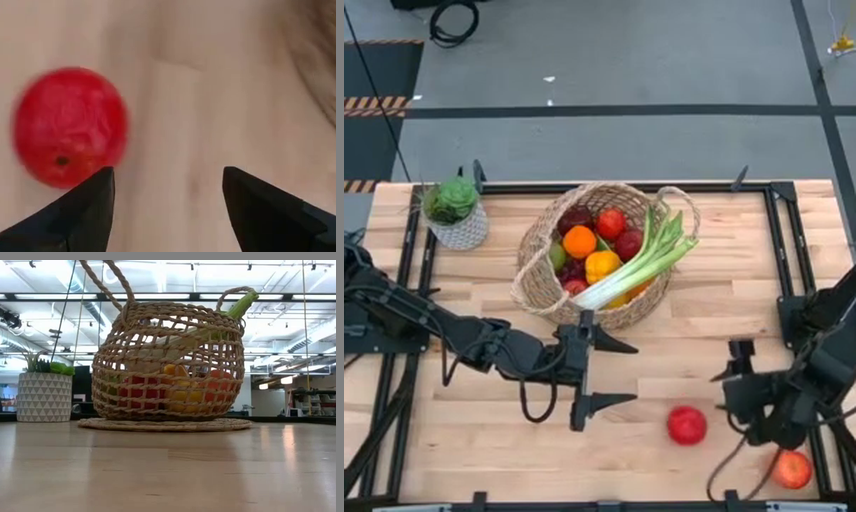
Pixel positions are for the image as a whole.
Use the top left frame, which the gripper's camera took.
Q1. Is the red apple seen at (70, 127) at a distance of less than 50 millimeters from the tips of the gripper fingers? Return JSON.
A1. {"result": false}

